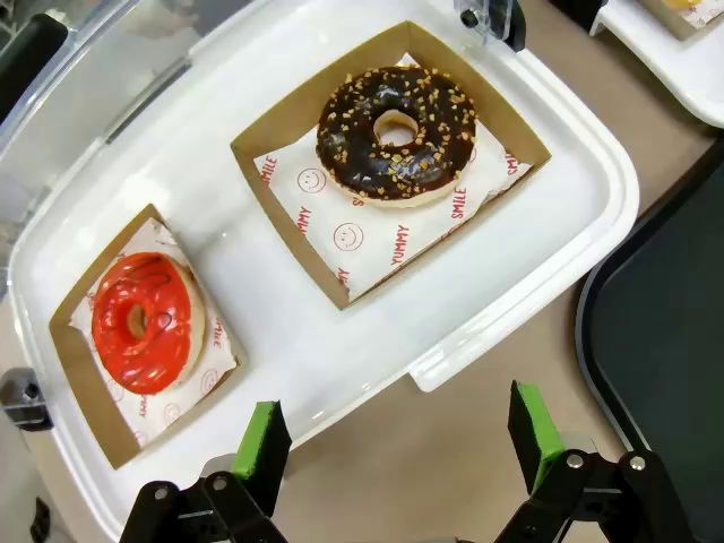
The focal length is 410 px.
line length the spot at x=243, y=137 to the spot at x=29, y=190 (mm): 224
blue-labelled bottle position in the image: Not visible
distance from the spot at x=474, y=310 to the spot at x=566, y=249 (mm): 62
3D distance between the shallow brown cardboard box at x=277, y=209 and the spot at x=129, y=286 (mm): 112
